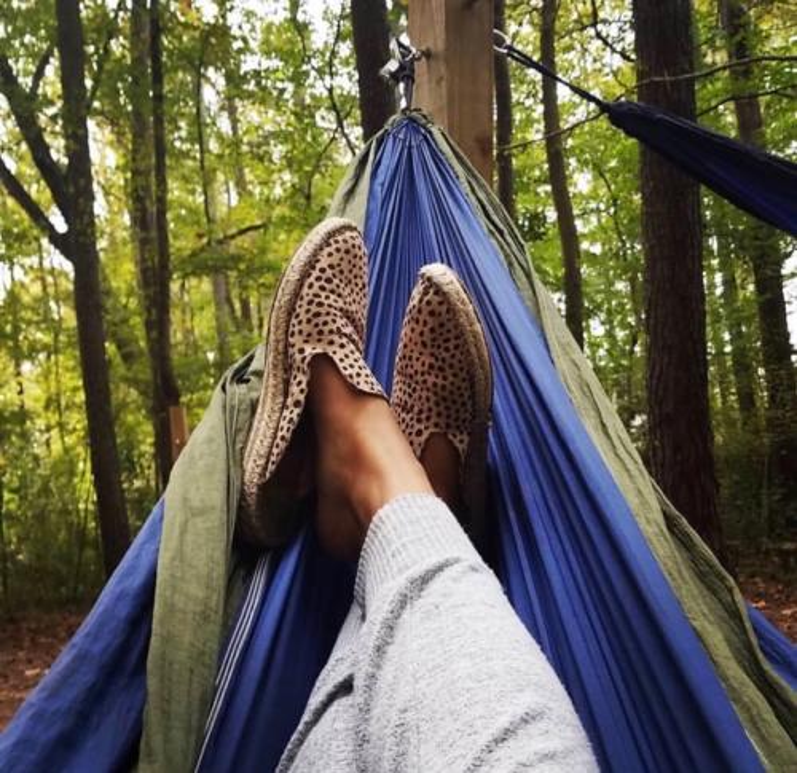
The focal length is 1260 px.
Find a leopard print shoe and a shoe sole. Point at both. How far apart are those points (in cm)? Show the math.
Leopard print shoe: pixel (289, 356), depth ≈ 92.7 cm
Shoe sole: pixel (278, 388), depth ≈ 91.4 cm
Difference across the image ≈ 2.4 cm
Depth difference = 92.7 − 91.4 = 1.3 cm
Straight-line distance = √(difference across the image² + depth difference²) = √(2.4² + 1.3²) = 2.7 cm
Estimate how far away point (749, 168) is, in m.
1.20
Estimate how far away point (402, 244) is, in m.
1.11
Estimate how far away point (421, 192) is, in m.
1.11
